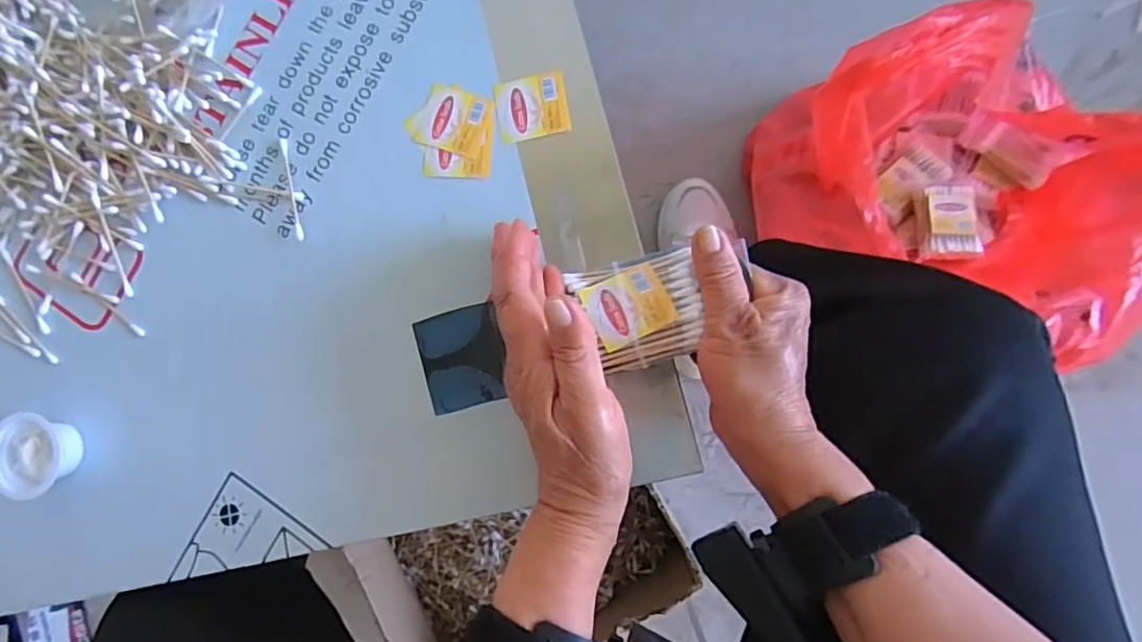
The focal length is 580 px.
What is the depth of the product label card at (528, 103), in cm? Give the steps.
Endpoints: (495, 116), (567, 100)
Physical size ≈ 4.5 cm
Size in the image = √((567 − 495)² + (116 − 100)²) = 74 px
Depth = focal length × physical size ÷ size in the image = 580 × 4.5 ÷ 74 = 35.3 cm
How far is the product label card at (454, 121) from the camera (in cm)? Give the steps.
Endpoints: (406, 124), (493, 123)
Physical size ≈ 5.6 cm
Size in the image = √((493 − 406)² + (124 − 123)²) = 87 px
Depth = focal length × physical size ÷ size in the image = 580 × 5.6 ÷ 87 = 37.3 cm
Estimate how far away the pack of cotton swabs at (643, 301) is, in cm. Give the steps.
Endpoints: (567, 293), (692, 265)
Physical size ≈ 7.2 cm
Size in the image = √((692 − 567)² + (293 − 265)²) = 128 px
Depth = focal length × physical size ÷ size in the image = 580 × 7.2 ÷ 128 = 32.6 cm
